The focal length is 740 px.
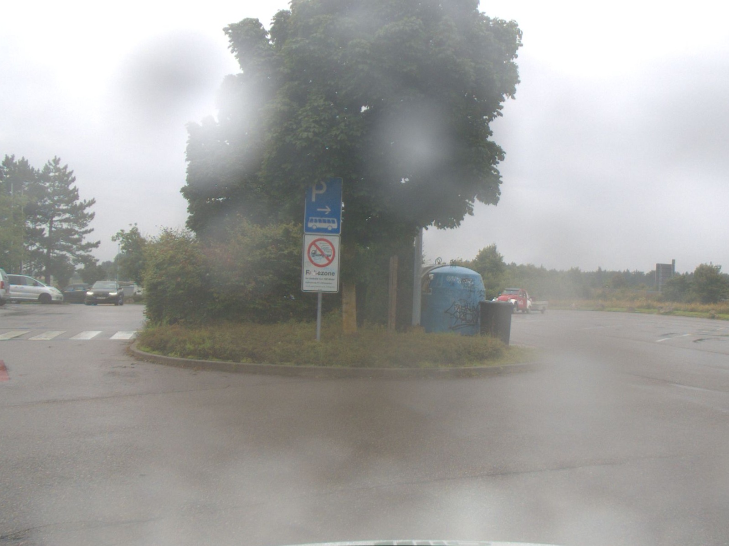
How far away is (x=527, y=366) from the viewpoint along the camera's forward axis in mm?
11919

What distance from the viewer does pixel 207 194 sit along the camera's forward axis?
22.0m

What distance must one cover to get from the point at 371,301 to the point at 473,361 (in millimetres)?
5241

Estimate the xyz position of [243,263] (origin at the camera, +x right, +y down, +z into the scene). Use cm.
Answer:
(-260, -20, 1591)

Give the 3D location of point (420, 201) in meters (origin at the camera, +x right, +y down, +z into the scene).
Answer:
(0.95, -1.16, 12.42)

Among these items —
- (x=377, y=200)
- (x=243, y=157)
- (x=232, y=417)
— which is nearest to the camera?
(x=232, y=417)

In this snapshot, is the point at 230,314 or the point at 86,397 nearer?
the point at 86,397

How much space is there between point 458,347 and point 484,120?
437 cm

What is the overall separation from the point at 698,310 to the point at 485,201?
163 ft

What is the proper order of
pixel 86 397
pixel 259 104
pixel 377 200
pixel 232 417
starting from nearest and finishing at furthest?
pixel 232 417, pixel 86 397, pixel 377 200, pixel 259 104

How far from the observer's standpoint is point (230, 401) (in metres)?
8.65

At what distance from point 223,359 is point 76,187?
6246cm

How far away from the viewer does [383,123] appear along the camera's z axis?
11.4 metres

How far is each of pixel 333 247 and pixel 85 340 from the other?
7.02 metres

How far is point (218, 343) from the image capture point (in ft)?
39.4

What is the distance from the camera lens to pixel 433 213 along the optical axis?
512 inches

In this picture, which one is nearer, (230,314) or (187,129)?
(230,314)

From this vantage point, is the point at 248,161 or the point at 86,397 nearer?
the point at 86,397

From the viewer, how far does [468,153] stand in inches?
452

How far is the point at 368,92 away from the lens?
11.4 m

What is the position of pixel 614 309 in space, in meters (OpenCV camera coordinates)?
(22.23, 3.11, 64.67)

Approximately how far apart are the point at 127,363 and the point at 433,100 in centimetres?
617

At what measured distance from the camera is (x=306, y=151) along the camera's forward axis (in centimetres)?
1156
